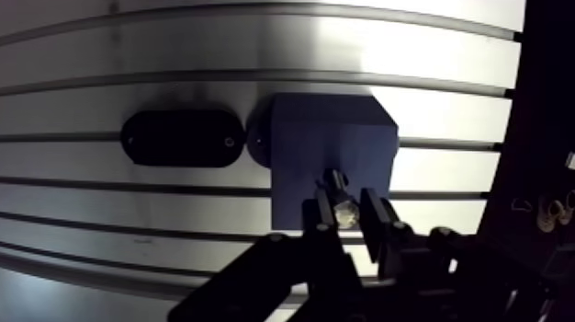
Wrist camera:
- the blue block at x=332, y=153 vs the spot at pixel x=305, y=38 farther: The spot at pixel x=305, y=38.
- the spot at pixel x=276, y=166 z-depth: 8 inches.
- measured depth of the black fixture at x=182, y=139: 10 inches.
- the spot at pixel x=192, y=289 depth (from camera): 14 inches.
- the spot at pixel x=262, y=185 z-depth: 12 inches.
